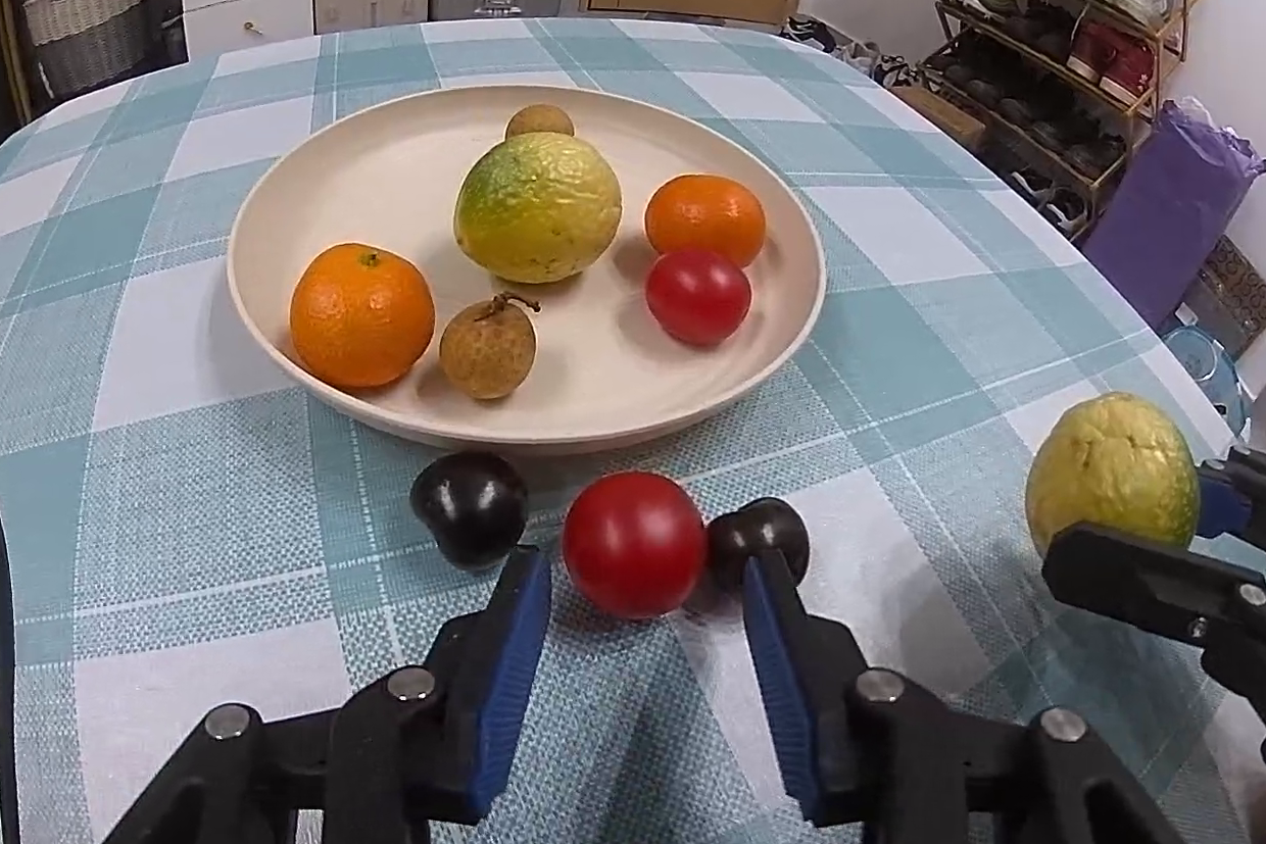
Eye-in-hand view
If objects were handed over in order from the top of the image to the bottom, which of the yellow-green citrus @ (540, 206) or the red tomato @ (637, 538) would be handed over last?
the red tomato
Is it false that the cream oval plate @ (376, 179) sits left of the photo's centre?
no
